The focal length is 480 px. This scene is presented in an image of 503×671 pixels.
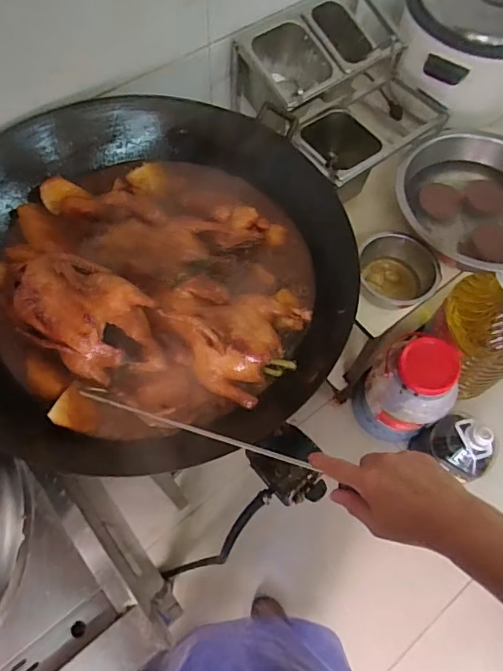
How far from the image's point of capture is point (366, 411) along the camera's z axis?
4.694 ft

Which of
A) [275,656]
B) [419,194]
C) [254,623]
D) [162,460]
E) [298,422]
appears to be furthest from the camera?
[298,422]

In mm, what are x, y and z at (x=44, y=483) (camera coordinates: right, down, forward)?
(-306, 219, 703)

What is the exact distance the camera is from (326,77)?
1074 millimetres

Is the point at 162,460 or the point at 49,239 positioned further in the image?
the point at 49,239

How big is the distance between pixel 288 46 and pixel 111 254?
69.5 centimetres

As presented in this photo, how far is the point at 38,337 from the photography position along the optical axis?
0.685 m

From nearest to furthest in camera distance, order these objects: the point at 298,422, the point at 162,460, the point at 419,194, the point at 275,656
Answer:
the point at 162,460
the point at 275,656
the point at 419,194
the point at 298,422

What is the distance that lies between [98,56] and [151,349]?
1.963 ft

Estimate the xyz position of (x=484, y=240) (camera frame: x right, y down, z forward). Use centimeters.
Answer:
(59.0, -24.0, 120.4)

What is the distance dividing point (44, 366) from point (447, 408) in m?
0.992

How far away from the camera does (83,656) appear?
61.7 centimetres

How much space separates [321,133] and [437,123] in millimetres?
278

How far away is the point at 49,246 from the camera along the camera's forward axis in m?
0.789

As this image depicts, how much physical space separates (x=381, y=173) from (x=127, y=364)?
0.830m

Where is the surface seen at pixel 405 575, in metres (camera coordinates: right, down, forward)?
(0.402, 0.624, 1.238)

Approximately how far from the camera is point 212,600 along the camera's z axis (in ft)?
4.136

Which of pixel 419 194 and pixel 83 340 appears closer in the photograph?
pixel 83 340

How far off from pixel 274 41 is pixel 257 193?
1.660ft

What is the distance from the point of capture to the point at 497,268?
111.1cm

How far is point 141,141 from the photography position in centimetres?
88.2

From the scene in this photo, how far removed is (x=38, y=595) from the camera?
2.201 feet
